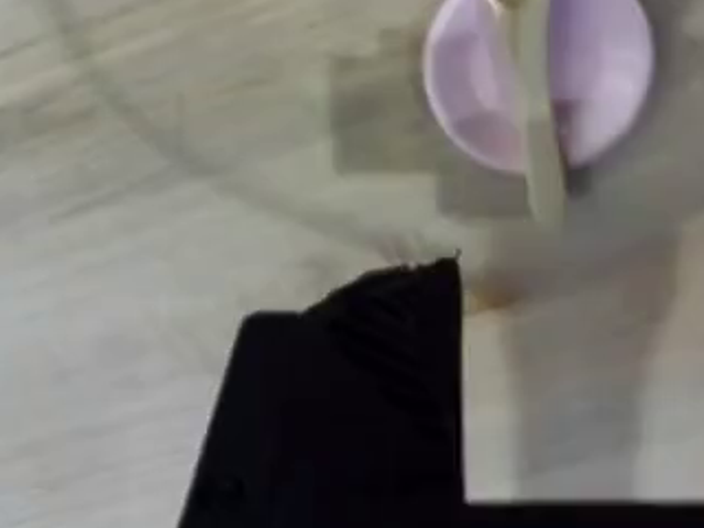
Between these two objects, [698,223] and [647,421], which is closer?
[698,223]

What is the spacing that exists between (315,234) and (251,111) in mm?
53

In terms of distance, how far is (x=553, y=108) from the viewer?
275 mm

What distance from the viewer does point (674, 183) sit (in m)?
0.294

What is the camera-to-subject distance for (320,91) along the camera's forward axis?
28.9 cm

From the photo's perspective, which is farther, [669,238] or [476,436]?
[476,436]

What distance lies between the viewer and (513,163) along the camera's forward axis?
284mm

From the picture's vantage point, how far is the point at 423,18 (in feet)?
0.896

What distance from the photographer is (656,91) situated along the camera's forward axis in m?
0.278

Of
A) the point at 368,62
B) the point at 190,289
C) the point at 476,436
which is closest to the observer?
the point at 368,62

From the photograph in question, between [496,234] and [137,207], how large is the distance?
0.449ft

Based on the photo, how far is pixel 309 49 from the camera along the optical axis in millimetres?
282

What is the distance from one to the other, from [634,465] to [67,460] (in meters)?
0.252

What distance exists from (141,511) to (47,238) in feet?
0.455

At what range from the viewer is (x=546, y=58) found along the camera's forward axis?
26.4 centimetres

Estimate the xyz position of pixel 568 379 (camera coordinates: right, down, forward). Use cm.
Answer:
(9.4, 5.0, 33.9)

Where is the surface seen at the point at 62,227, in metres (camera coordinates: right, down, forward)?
(-0.108, -0.014, 0.323)
